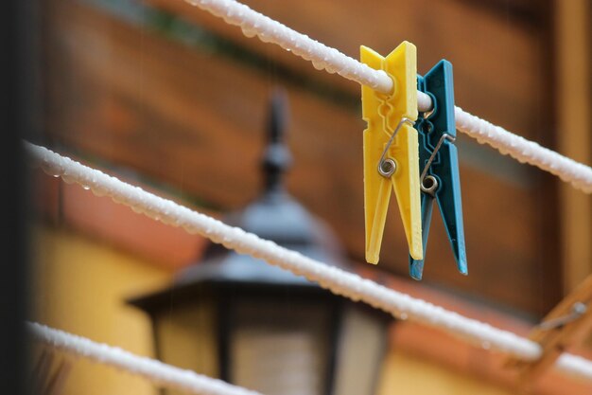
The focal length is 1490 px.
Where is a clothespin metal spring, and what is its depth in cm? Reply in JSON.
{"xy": [431, 178], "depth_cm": 49.9}
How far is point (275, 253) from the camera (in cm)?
60.6
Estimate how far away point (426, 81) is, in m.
0.52
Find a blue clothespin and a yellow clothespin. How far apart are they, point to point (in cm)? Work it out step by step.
Blue clothespin: at (440, 164), depth ≈ 49.8 cm
Yellow clothespin: at (391, 150), depth ≈ 48.8 cm
Offset in the image plane ≈ 1.8 cm
Depth offset = 49.8 − 48.8 = 1.0 cm
Straight-line distance = √(offset in the image plane² + depth offset²) = √(1.8² + 1.0²) = 2.1 cm
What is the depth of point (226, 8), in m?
0.50
